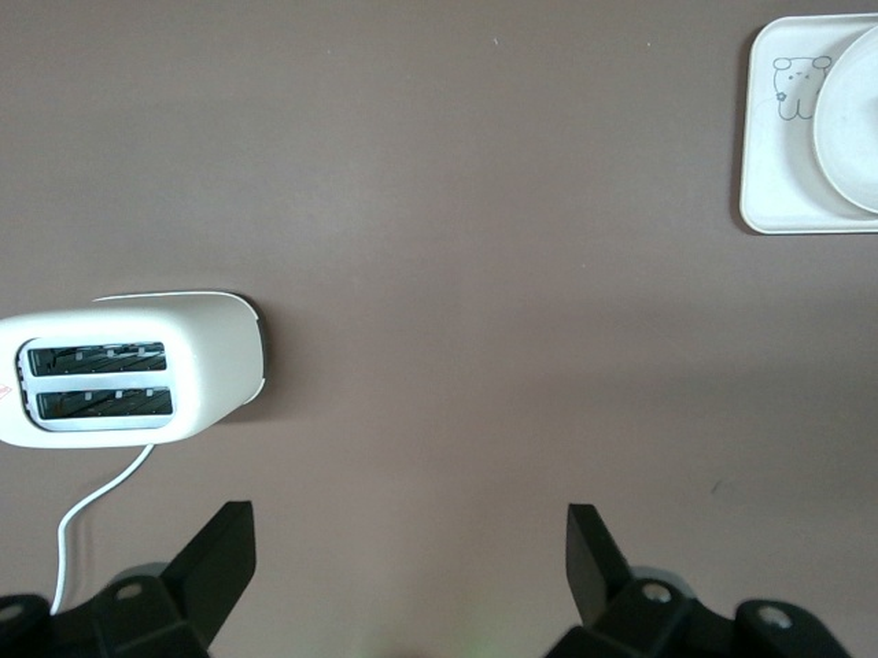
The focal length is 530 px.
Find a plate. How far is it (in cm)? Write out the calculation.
Location: (845, 113)
Endpoints: (845, 51), (845, 198)
Size in the image = 198 - 51 = 147 px
Physical size ≈ 14.9 cm
Distance from the camera = focal length · physical size / size in the image = 530 · 14.9 / 147 = 53.7 cm
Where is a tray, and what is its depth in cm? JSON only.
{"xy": [788, 198], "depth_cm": 57.6}
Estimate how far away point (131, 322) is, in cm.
48.1
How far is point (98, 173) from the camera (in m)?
0.60
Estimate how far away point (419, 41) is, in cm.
56.8
